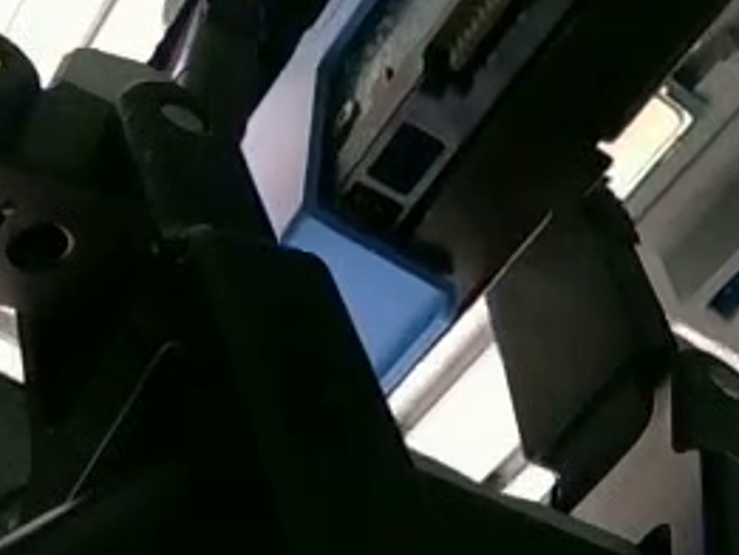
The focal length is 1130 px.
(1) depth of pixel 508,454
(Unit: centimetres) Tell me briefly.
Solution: 36.8 cm from the camera.
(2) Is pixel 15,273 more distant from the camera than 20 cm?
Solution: No
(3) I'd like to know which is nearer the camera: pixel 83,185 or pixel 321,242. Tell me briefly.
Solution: Pixel 83,185 is closer to the camera.
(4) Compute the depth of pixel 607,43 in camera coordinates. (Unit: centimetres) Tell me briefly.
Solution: It's 11.6 cm away.
